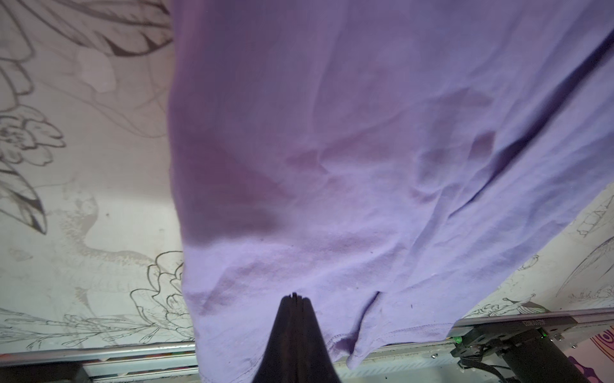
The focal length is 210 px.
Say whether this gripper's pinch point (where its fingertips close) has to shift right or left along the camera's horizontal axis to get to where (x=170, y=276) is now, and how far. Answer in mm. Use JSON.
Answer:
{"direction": "left", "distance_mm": 75}

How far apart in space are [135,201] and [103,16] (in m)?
0.065

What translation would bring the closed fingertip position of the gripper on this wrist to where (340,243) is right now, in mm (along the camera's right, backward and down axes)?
(23, -22, -22)

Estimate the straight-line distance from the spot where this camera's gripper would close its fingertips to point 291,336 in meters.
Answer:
0.025

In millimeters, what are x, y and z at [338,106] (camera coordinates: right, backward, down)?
(15, -77, -27)

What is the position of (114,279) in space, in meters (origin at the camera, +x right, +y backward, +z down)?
(-0.103, -0.122, 0.048)

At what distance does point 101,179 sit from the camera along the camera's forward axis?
8.9 cm

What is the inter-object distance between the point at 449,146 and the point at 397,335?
0.223 m

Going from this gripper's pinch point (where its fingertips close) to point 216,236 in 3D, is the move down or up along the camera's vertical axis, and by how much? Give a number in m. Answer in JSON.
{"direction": "up", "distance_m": 0.028}

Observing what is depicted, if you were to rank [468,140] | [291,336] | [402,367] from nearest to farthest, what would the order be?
[291,336], [468,140], [402,367]

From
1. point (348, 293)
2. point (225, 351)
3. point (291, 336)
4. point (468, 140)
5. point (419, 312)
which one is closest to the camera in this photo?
point (291, 336)

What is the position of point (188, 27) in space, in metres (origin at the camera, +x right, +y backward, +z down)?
(-0.033, -0.065, -0.045)

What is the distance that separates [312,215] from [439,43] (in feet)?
0.254

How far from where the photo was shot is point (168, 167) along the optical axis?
0.298ft

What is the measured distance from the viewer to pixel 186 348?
177 mm

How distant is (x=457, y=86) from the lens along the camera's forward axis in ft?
0.260

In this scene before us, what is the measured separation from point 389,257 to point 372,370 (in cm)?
25.8

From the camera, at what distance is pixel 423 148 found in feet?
0.298

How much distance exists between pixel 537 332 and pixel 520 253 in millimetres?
233

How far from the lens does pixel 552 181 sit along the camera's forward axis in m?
0.120

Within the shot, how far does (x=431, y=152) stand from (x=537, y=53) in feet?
0.147

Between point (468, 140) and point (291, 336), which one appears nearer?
point (291, 336)

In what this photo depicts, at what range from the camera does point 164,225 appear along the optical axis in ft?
0.351

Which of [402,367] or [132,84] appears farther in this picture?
[402,367]

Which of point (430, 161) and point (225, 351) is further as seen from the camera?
point (225, 351)

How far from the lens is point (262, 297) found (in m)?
0.135

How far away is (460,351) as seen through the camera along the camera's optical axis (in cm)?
29.4
